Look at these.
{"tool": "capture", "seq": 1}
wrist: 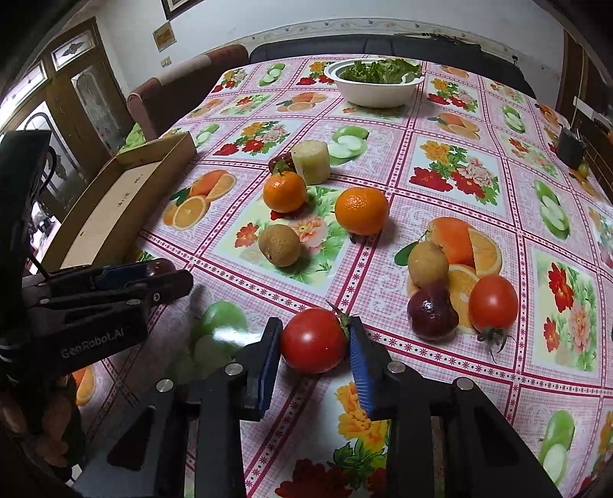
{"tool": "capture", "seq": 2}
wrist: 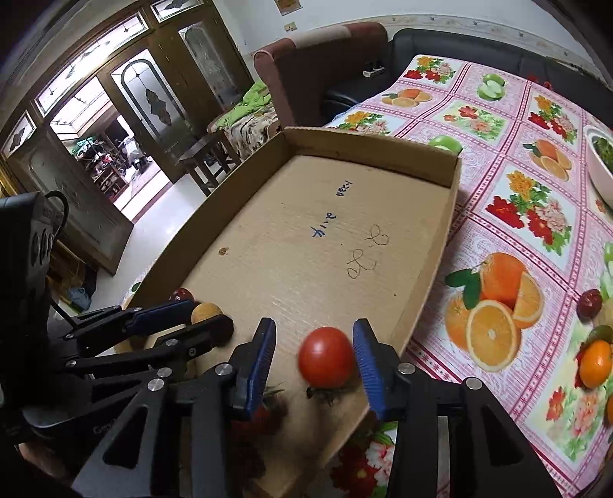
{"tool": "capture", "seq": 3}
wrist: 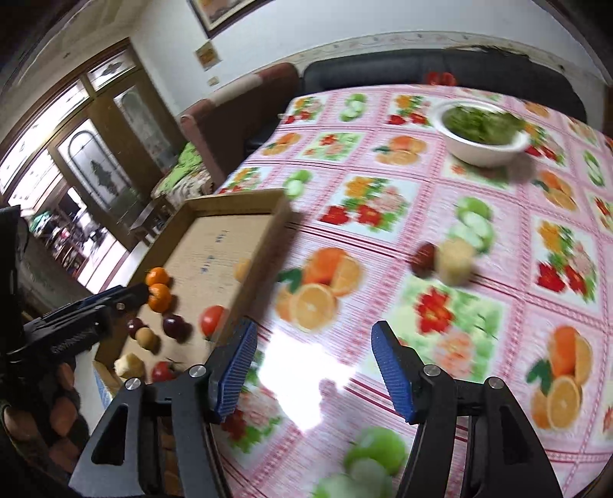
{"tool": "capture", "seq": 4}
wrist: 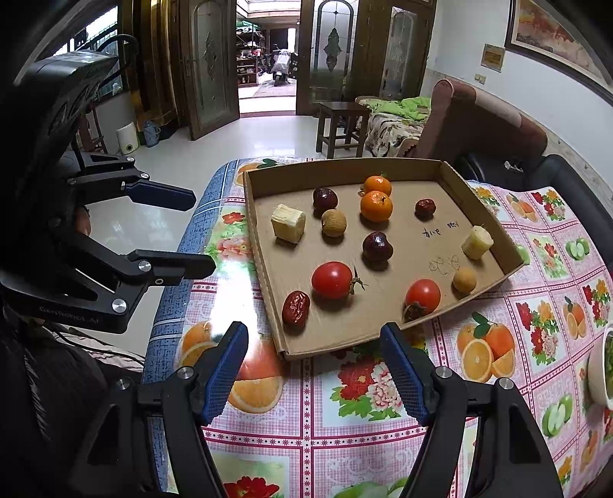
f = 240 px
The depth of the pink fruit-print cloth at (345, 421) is 147 mm.
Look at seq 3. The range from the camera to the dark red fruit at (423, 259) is 183 mm.
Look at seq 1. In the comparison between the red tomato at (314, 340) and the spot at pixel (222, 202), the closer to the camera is the red tomato at (314, 340).
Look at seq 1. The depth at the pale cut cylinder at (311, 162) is 184 mm.
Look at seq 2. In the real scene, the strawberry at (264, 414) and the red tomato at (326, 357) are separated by 53 mm, point to point.
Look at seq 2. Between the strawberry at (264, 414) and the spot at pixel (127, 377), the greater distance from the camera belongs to the strawberry at (264, 414).
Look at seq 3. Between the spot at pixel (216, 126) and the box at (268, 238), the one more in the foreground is the box at (268, 238).
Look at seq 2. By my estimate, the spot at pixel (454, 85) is 265 mm from the camera.
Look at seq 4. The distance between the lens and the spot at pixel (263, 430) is 137 mm.
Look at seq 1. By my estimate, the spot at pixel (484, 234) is 149 mm from the camera.
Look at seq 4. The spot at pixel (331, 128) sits 1621 mm from the camera.
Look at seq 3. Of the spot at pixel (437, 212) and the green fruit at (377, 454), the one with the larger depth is the spot at pixel (437, 212).
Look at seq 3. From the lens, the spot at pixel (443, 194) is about 235 mm away.
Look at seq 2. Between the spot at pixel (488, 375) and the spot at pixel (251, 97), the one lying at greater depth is the spot at pixel (251, 97).
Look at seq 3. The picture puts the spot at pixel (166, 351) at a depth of 217 mm.
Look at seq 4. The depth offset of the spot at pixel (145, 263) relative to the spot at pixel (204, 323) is -80 mm.
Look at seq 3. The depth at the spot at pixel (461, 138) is 209 mm.
